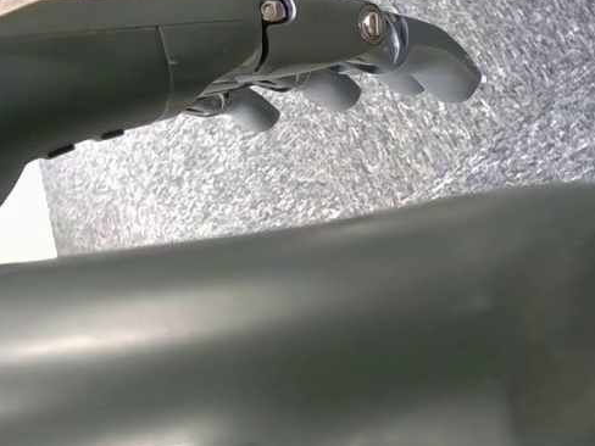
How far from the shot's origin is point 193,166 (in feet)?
3.96

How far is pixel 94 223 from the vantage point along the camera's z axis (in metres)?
1.56

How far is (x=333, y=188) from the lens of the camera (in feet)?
2.90

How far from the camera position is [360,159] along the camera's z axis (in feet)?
2.75

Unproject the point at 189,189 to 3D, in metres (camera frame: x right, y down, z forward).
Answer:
(-0.247, -0.077, 1.221)

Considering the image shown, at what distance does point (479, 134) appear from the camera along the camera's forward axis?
2.197 ft

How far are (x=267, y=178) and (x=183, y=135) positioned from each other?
317 mm

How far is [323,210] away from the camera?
2.963 feet

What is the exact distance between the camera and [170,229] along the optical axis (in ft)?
4.23

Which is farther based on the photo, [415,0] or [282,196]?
[282,196]

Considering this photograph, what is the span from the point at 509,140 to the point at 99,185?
1221 millimetres

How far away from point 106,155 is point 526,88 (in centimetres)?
120.0

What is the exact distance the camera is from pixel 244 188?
1075 millimetres

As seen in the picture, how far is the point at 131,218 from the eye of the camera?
141.5cm

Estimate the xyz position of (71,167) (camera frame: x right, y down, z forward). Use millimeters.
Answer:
(-703, -173, 1663)

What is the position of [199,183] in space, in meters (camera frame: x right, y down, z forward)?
(-0.219, -0.089, 1.193)

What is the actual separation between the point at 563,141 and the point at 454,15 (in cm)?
23.7

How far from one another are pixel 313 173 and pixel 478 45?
0.35 m

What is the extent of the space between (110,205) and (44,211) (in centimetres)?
49.1
